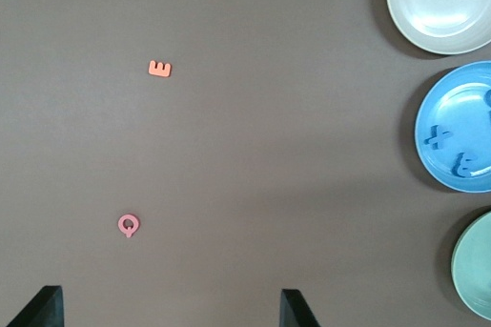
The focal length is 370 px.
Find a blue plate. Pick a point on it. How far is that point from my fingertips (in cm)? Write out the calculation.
Where the fingertips would meet: at (172, 306), depth: about 16.4 cm
Blue plate: at (456, 125), depth: about 56.7 cm
Forward = object depth - fingertip depth = 56.7 - 16.4 = 40.3 cm
Right of the fingertips: about 41.4 cm
Down from the fingertips: about -12.7 cm
Total distance = sqrt(forward^2 + right^2 + down^2) = sqrt(40.3^2 + 41.4^2 + (-12.7)^2) = 59.2 cm
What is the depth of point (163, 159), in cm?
59.2
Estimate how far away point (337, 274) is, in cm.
61.1
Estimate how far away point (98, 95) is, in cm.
58.1
